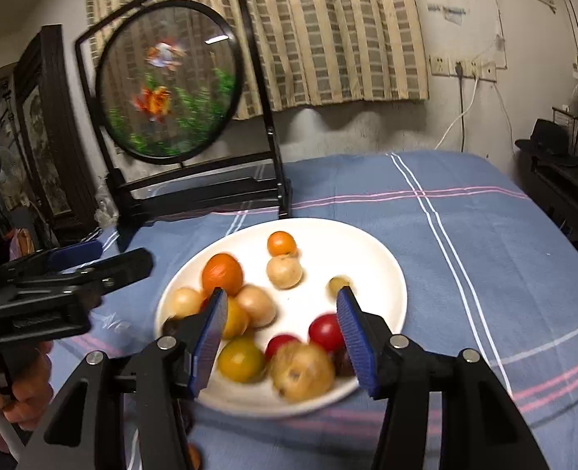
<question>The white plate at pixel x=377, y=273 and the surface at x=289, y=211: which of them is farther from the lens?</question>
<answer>That would be the surface at x=289, y=211.</answer>
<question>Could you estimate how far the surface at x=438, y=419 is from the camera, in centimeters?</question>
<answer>The depth is 13.0 cm.</answer>
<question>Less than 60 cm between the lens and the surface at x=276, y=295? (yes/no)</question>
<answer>Yes.</answer>
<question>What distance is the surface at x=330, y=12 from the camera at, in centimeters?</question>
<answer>The surface at x=330, y=12 sits about 62.8 cm away.</answer>
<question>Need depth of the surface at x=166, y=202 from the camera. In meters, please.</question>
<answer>0.461 m from the camera.</answer>
